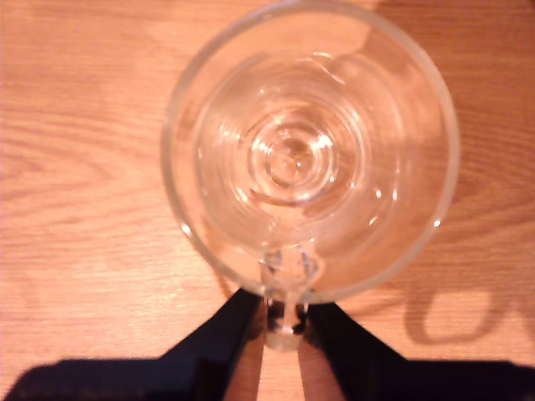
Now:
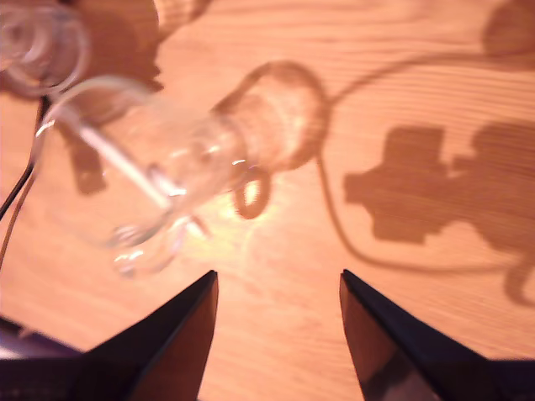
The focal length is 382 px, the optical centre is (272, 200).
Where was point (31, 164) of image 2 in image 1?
out of view
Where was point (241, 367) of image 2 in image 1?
out of view
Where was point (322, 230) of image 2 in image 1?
out of view
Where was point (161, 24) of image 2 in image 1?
out of view
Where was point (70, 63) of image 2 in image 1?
out of view
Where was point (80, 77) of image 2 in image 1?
out of view
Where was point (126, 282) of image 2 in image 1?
out of view
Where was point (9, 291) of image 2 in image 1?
out of view
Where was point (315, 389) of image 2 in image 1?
out of view
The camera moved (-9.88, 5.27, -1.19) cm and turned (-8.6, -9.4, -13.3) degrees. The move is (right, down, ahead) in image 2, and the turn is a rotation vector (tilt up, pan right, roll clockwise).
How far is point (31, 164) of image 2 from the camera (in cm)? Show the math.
Same point in image 1: out of view, so can't triangulate
Depth by eye ≈ 28.8 cm
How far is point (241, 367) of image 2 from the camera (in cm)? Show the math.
Same point in image 1: out of view, so can't triangulate
Depth by eye ≈ 27.5 cm
